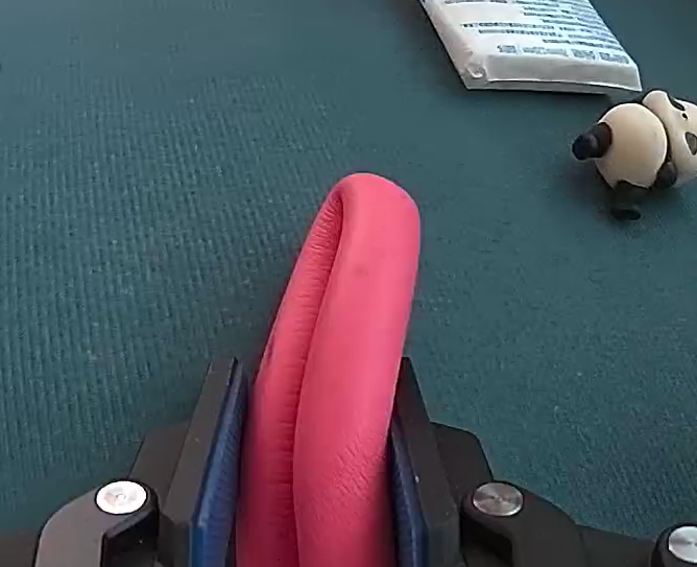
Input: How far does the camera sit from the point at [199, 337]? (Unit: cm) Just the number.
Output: 13.8
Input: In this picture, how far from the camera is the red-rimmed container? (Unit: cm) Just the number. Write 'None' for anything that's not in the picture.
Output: None
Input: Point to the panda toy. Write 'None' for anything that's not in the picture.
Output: [651, 144]
